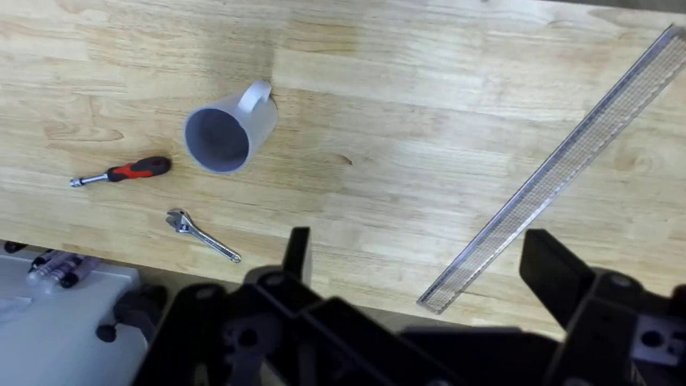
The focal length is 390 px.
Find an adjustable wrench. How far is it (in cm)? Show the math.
Location: (203, 236)
Edges: (168, 211), (226, 257)
Span in the image = sqrt((226 - 168)^2 + (257 - 211)^2) = 74 px
Real span ≈ 12.7 cm
Depth = focal length * real span / span in the image = 390 * 12.7 / 74 = 66.9 cm
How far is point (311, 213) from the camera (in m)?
0.64
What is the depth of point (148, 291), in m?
1.81
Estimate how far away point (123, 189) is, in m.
0.68
